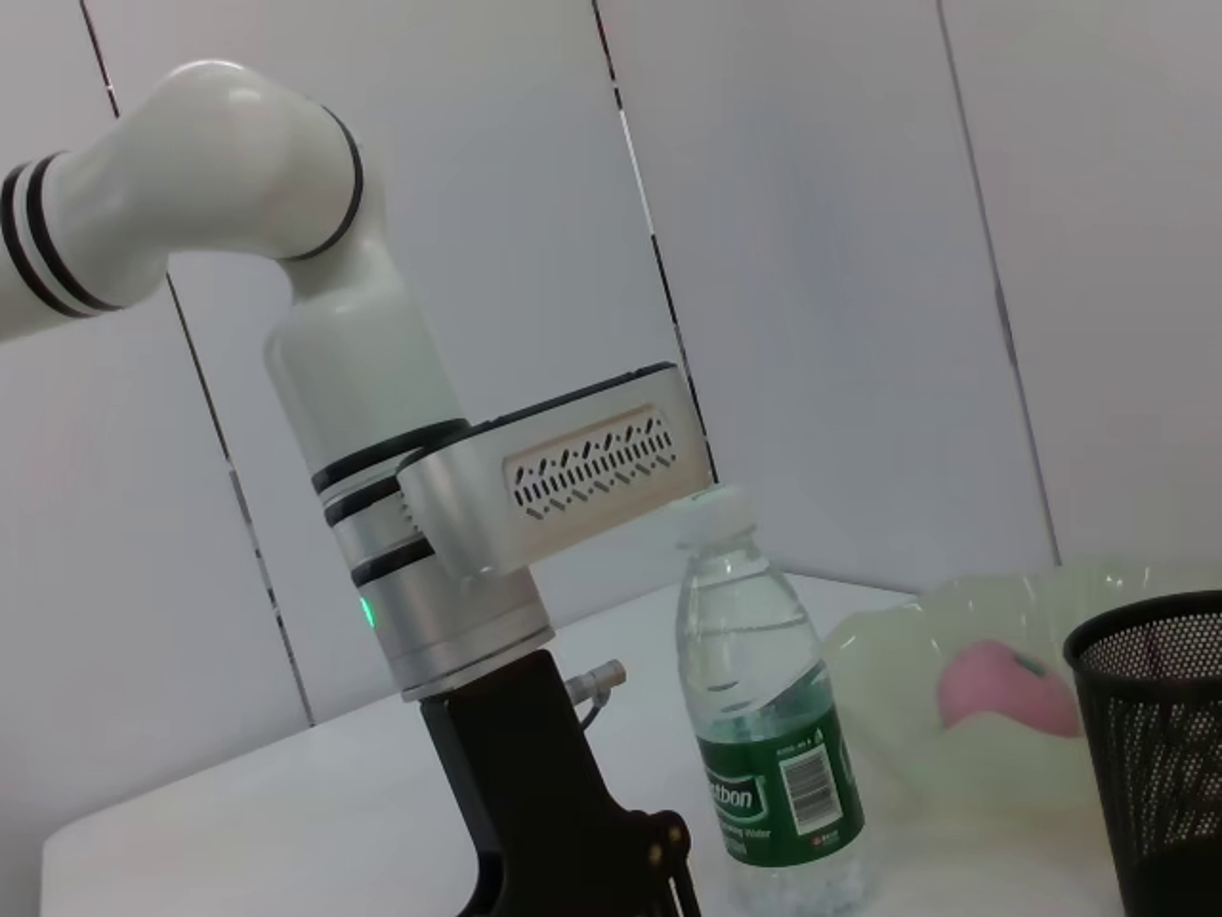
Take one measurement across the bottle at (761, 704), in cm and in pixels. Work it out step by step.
Actual size ≈ 5.9 cm
Opposite edges: (691, 722), (830, 688)
Size in pixels = √((830 − 691)² + (722 − 688)²) = 143 px
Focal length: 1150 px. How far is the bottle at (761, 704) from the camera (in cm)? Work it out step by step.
Depth = focal length × actual size ÷ size in pixels = 1150 × 5.9 ÷ 143 = 47.4 cm
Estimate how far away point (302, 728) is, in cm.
95.2
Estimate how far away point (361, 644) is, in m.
0.976
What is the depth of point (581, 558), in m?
1.057
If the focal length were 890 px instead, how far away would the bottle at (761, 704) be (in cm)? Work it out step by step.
Depth = focal length × actual size ÷ size in pixels = 890 × 5.9 ÷ 143 = 36.7 cm
